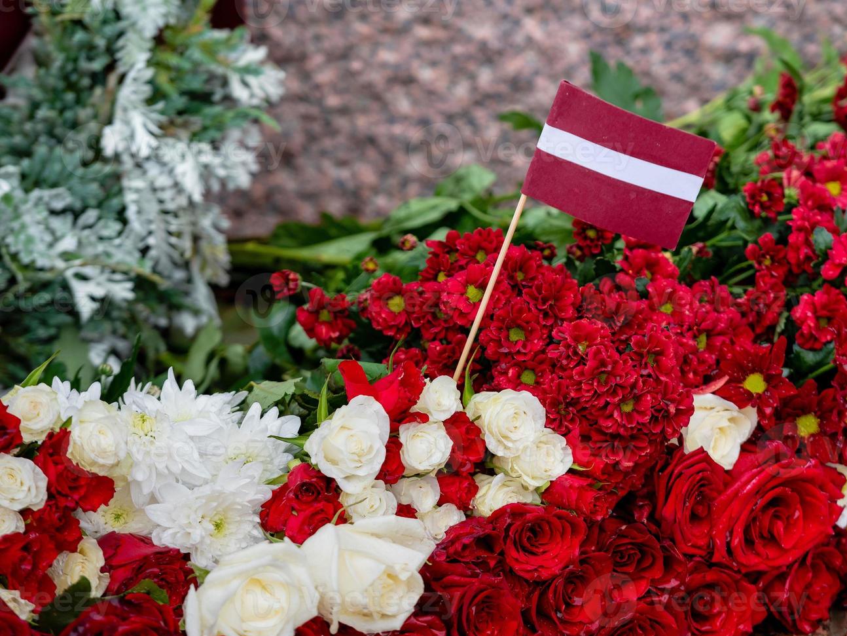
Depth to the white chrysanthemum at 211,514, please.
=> 55.2 cm
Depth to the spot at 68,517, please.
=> 54.2 cm
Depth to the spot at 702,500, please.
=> 59.8 cm
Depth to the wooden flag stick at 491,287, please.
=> 59.7 cm
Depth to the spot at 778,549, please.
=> 59.7 cm
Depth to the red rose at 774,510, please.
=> 59.9 cm
